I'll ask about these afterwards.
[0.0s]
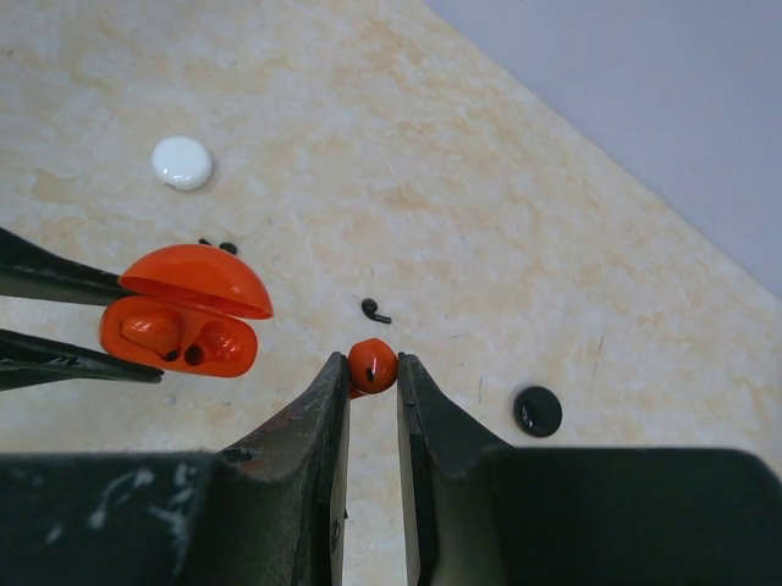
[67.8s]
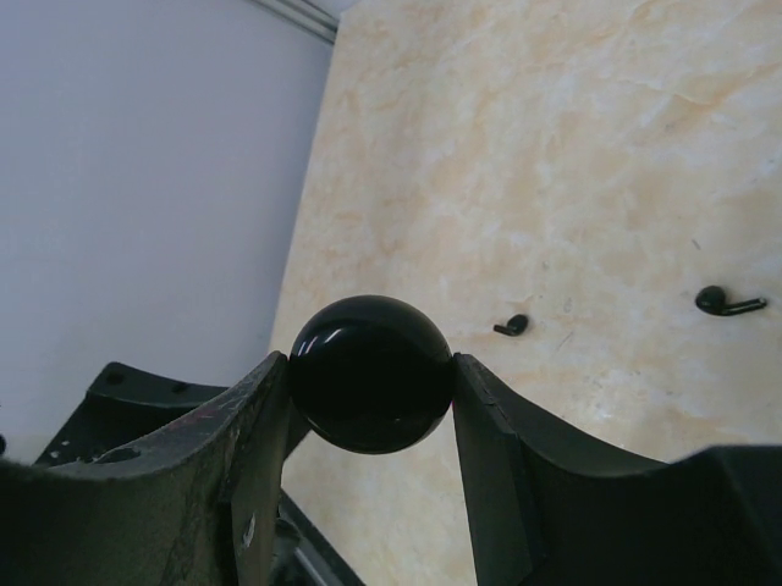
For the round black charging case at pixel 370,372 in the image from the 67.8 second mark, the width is 47 millimetres.
